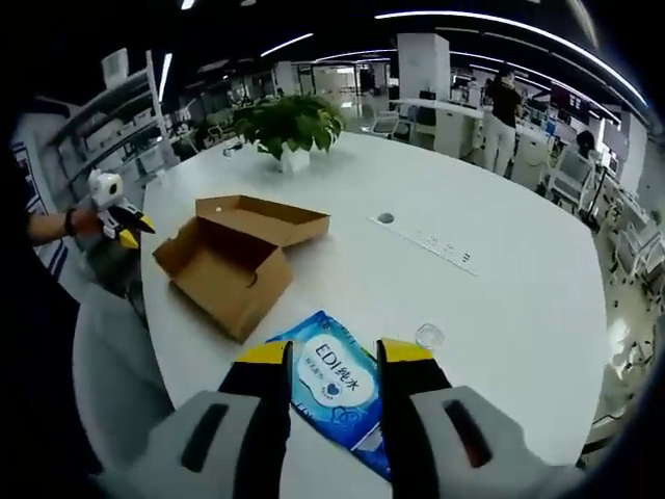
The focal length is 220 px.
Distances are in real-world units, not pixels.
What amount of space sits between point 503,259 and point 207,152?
1.830m

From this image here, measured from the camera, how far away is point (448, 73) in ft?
11.198

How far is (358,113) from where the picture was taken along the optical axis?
4.704 meters

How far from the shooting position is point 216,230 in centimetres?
44.4

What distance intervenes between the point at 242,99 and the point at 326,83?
2401 mm

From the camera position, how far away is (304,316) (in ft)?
1.124

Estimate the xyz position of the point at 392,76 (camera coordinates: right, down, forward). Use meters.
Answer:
(1.475, -4.242, 4.135)

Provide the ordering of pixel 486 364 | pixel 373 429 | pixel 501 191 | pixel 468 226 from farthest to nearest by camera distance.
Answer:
pixel 501 191 → pixel 468 226 → pixel 486 364 → pixel 373 429

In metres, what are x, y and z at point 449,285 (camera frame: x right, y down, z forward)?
(0.209, 0.072, 0.352)

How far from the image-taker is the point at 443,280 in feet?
1.188

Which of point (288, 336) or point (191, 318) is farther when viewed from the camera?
point (191, 318)

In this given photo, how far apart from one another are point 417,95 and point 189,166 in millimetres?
5035

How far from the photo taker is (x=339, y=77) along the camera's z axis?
4821 mm

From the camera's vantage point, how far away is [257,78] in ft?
14.497

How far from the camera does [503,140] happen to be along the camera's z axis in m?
1.617

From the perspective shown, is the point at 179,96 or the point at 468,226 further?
the point at 179,96

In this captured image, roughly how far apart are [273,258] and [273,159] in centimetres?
74.8

